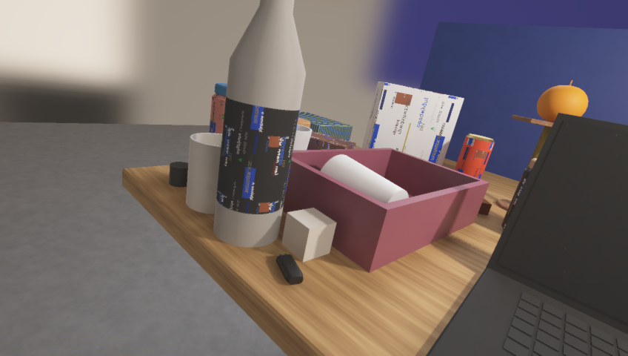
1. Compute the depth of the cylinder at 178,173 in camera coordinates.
about 43.7 cm
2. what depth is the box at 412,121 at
about 64.3 cm
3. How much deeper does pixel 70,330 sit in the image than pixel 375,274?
about 89.1 cm
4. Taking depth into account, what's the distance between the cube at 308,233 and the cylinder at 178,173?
about 23.1 cm
